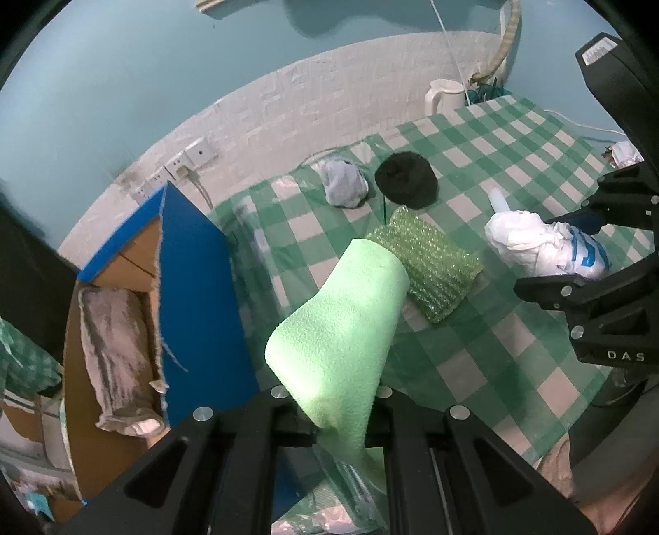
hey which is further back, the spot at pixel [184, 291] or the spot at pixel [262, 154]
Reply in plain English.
The spot at pixel [262, 154] is the farther one.

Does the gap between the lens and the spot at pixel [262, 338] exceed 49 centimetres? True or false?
False

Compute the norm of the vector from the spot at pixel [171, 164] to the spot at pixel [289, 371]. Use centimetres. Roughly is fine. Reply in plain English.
Estimated: 84 centimetres.

